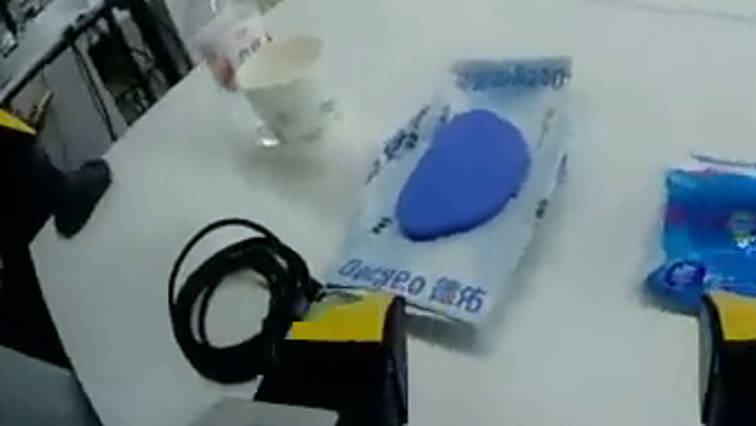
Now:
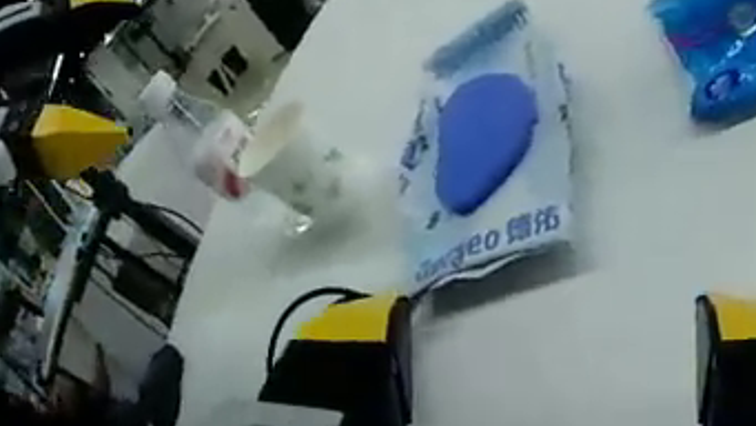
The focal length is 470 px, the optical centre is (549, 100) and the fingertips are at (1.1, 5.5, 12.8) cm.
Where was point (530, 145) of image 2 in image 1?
[498, 215]
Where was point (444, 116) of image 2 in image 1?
[443, 129]
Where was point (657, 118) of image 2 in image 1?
[616, 263]
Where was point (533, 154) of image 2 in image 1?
[495, 225]
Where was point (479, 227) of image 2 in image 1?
[413, 265]
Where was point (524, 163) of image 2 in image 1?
[483, 228]
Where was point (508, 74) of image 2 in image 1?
[518, 130]
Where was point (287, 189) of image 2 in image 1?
[270, 115]
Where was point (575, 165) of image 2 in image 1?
[525, 261]
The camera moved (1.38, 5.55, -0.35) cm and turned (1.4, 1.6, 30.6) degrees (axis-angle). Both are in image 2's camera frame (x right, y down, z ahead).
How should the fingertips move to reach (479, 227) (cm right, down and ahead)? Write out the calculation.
Same point in image 1: (413, 265)
Lens distortion: too large to triangulate
Estimated depth ≈ 23.7 cm
Right of the camera ≈ -3.6 cm
Down from the camera ≈ 6.6 cm
From the fingertips = (right, down, depth) - fingertips = (-3.6, 6.6, 23.7) - (1.1, 5.5, 12.8) = (-4.7, 1.1, 10.9) cm
If I closed now, would that point be between the fingertips? no
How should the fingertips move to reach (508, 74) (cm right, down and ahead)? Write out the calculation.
Same point in image 1: (518, 130)
Lens distortion: small
With the camera's turn undone = (518, 130) rotated by (-1.4, -1.6, -30.6) degrees = (528, 156)
Shift in y = 156 - 74 = 82 px
Pixels from centre = 156 - 100 = 56 px
Depth = (focal length * move down - pixels from centre * move ahead) / shift = (470 * 5.55 - 56 * (-0.35)) / 82 = (2608.5 - (-19.6)) / 82 = 2628.1 / 82 = 32.0 cm
Right of the camera = (x - centre x) * depth / focal length = (508 - 549) * 32.0 / 470 = -2.8 cm
Down from the camera = (y - centre y) * depth / focal length = (74 - 100) * 32.0 / 470 = -1.8 cm
From the fingertips = (right, down, depth) - fingertips = (-2.8, -1.8, 32.0) - (1.1, 5.5, 12.8) = (-3.9, -7.3, 19.2) cm
If I closed now, would that point be between the fingertips? no
